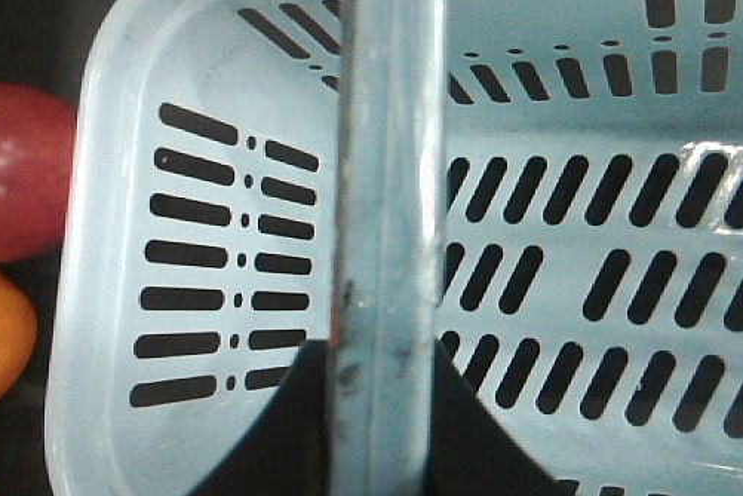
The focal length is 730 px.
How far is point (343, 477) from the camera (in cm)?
8.0
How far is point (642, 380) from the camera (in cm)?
29.2
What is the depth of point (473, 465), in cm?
7.9
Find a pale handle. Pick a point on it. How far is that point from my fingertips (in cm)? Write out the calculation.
Where the fingertips would meet: at (367, 394), depth ≈ 12.0 cm
Pale handle: at (387, 103), depth ≈ 8.5 cm
Ahead = object depth − fingertip depth = 8.5 − 12.0 = -3.5 cm
Right of the fingertips ≈ 0.2 cm
Down from the fingertips ≈ -4.3 cm
Distance = √(ahead² + right² + down²) = √((-3.5)² + 0.2² + (-4.3)²) = 5.5 cm
